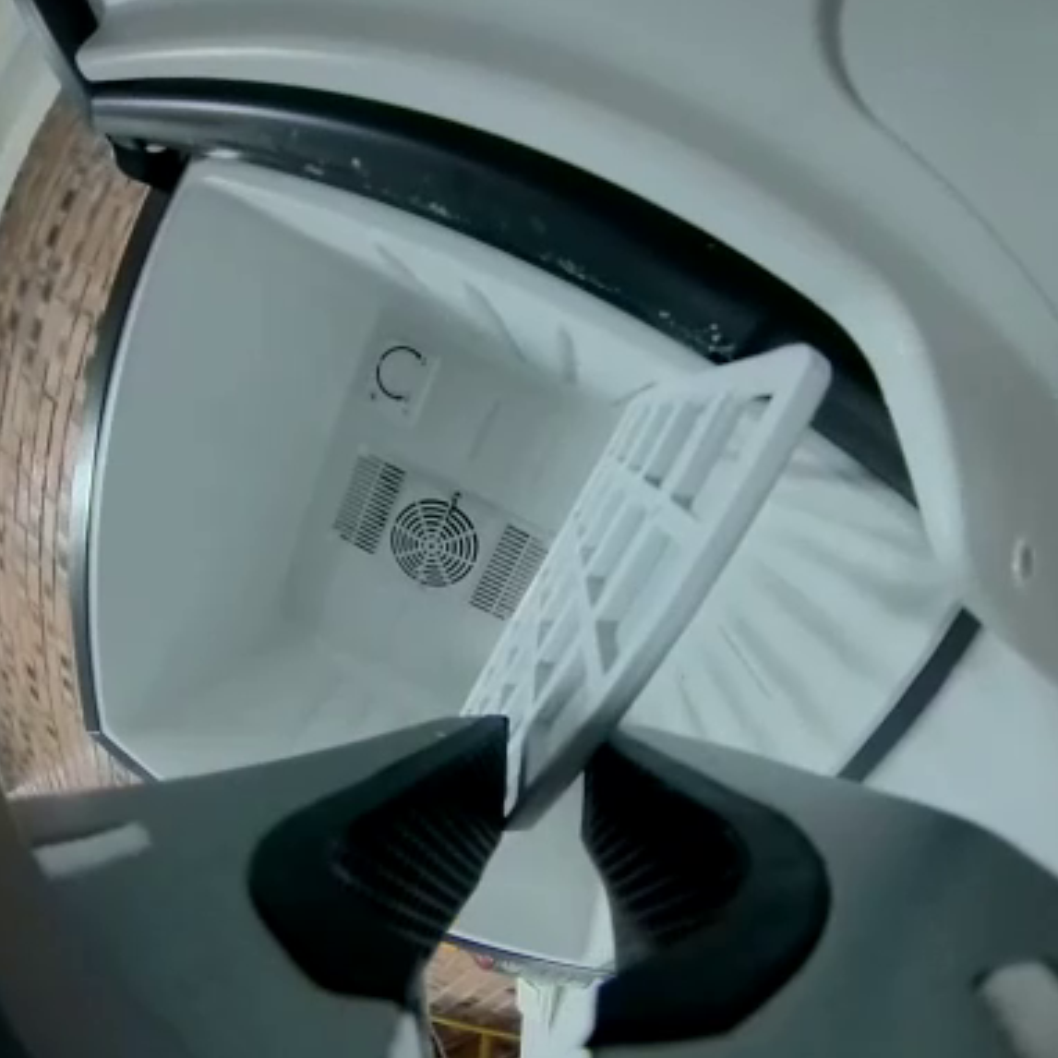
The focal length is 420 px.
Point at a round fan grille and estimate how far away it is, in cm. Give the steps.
Position in the image: (433, 530)
Endpoints: (415, 503), (455, 582)
Span in the image = sqrt((455 - 415)^2 + (582 - 503)^2) = 89 px
Physical span: about 8.0 cm
Depth = focal length * physical span / span in the image = 420 * 8.0 / 89 = 37.8 cm
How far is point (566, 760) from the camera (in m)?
0.096
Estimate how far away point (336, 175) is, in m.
0.091
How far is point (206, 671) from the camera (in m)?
0.287
